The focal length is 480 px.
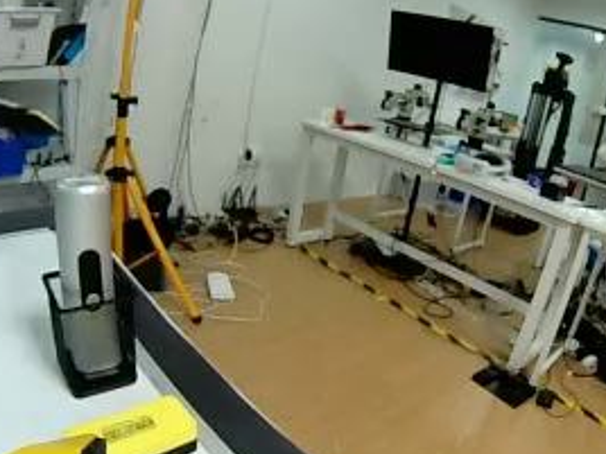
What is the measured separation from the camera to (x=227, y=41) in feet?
8.97

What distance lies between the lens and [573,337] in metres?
2.08

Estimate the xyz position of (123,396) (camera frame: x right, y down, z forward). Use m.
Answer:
(-0.174, 0.156, 0.409)

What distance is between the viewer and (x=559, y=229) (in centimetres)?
159.2

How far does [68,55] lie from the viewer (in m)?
1.76

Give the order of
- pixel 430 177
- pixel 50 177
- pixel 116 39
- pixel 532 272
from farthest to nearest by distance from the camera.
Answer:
pixel 532 272 → pixel 116 39 → pixel 430 177 → pixel 50 177

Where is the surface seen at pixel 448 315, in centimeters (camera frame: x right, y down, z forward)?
(71.6, 43.8, 225.6)

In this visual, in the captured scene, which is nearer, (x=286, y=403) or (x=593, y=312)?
(x=286, y=403)

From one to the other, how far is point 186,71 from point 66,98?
795mm

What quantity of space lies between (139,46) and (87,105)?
0.45 meters

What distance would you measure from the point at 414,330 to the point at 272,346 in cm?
67.6

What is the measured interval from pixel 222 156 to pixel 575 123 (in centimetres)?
435.4

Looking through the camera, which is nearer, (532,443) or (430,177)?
(532,443)

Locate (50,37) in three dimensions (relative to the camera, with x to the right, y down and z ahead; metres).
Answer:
(-1.000, -0.725, 1.562)

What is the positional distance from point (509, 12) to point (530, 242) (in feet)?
9.12

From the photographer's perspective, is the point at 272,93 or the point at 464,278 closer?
the point at 464,278

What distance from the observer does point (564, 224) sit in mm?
1564

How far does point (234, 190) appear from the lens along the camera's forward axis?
3.11m

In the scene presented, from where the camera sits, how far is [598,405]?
5.295ft

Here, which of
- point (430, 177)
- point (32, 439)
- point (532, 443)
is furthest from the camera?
point (430, 177)

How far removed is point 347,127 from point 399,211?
130.8 cm

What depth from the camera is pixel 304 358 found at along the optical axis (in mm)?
1808

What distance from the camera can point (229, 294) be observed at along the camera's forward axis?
2.14 m
